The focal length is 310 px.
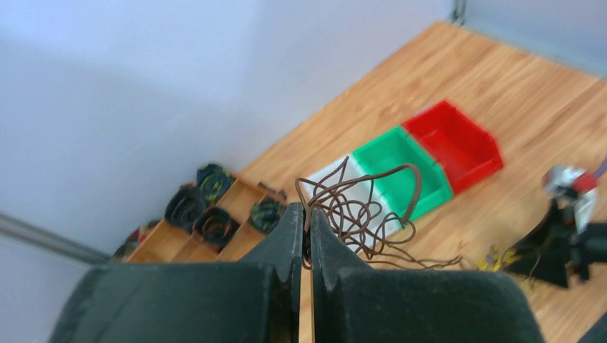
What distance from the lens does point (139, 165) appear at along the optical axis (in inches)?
25.75

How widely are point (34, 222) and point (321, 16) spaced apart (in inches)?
28.78

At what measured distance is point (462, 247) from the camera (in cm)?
57.3

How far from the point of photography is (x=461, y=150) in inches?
26.57

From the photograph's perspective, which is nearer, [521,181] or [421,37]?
[521,181]

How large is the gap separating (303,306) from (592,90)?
0.872 meters

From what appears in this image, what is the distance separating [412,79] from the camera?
82.7 centimetres

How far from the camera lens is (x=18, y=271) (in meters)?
0.535

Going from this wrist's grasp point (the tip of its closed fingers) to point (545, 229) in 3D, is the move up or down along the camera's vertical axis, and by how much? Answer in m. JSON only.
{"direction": "down", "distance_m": 0.062}

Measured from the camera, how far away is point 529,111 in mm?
681

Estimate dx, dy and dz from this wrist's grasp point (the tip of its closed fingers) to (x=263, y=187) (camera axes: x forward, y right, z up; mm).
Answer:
(615, -111, -13)

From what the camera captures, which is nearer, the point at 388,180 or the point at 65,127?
the point at 65,127

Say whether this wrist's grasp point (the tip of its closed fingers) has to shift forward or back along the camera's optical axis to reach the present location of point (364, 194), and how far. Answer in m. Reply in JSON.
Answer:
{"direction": "forward", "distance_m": 0.486}

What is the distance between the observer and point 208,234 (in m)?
0.642

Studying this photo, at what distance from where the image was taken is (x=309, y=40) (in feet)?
2.349

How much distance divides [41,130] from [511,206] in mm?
851

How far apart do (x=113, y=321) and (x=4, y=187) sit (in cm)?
71.6

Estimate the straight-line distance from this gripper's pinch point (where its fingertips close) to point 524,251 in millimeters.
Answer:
479

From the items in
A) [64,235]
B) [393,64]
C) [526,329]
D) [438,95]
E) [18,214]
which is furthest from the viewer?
[393,64]

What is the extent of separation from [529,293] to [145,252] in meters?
0.738

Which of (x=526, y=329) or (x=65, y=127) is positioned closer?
(x=526, y=329)

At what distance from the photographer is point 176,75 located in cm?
58.9

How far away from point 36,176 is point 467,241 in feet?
2.619

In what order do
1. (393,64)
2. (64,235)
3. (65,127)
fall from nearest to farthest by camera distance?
(65,127) → (64,235) → (393,64)

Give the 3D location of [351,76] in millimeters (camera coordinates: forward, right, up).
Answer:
(863, 120, 276)

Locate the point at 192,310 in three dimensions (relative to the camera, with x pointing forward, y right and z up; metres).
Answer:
(0.031, -0.012, -0.014)

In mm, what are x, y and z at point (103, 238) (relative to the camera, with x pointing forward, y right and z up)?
(707, -475, -147)
